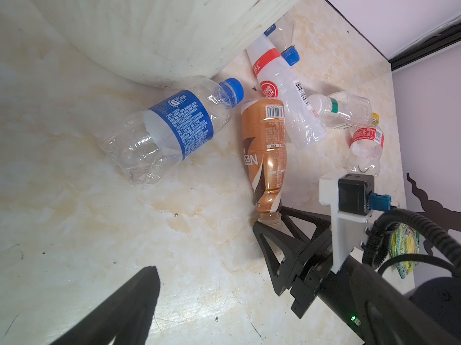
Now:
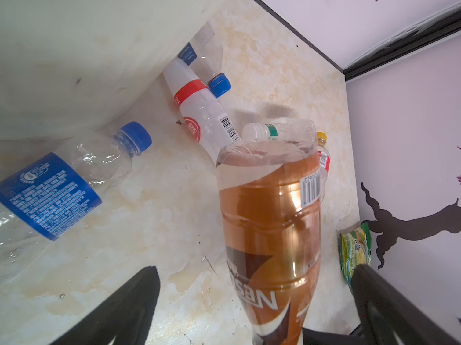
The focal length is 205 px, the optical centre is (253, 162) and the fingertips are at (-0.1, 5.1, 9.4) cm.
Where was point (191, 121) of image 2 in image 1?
[270, 84]
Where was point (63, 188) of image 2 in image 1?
[195, 115]
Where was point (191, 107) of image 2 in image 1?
[269, 73]
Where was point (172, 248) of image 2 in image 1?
[249, 196]
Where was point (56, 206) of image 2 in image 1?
[191, 128]
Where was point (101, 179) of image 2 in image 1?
[215, 116]
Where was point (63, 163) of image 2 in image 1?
[195, 96]
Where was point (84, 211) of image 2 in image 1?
[203, 140]
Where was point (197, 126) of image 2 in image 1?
[275, 88]
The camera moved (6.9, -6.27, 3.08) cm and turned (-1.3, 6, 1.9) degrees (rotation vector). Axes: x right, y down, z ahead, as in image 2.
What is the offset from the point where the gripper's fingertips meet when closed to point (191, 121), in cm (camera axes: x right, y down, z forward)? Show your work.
Match in image 1: (270, 84)
Lens distortion: small
With the camera's turn undone = (270, 84) rotated by (1.3, -6, -1.9) degrees = (246, 79)
Parallax in x = 246 - 191 = 55 px
Pixels from centre = 246 - 253 = -7 px
Depth = (focal length * move right - pixels from centre * move ahead) / parallax = (205 * 6.9 - (-7) * 3.08) / 55 = (1414.5 - (-21.56)) / 55 = 1436.06 / 55 = 26.1 cm
Right of the camera ≈ -7.9 cm
Down from the camera ≈ -4.8 cm
From the fingertips = (right, down, depth) - fingertips = (-7.9, -4.8, 26.1) - (-0.1, 5.1, 9.4) = (-7.8, -9.9, 16.7) cm
Between the fingers? no
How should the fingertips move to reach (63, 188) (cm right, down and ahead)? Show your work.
Match in image 1: (195, 115)
Lens distortion: small
With the camera's turn undone = (195, 115) rotated by (1.3, -6, -1.9) degrees = (169, 111)
Parallax in x = 169 - 63 = 106 px
Pixels from centre = 169 - 253 = -84 px
Depth = (focal length * move right - pixels from centre * move ahead) / parallax = (205 * 6.9 - (-84) * 3.08) / 106 = (1414.5 - (-258.72)) / 106 = 1673.22 / 106 = 15.8 cm
Right of the camera ≈ -14.8 cm
Down from the camera ≈ 2.0 cm
From the fingertips = (right, down, depth) - fingertips = (-14.8, 2.0, 15.8) - (-0.1, 5.1, 9.4) = (-14.7, -3.1, 6.4) cm
Between the fingers? no
